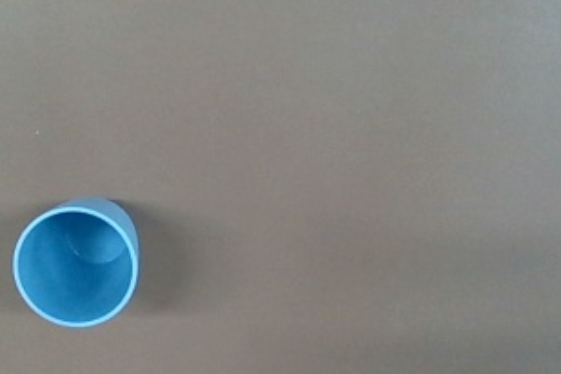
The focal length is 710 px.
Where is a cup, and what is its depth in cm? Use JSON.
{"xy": [75, 256], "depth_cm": 53.6}
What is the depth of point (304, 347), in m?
0.563
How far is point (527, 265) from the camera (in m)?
0.542
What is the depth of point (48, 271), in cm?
49.2
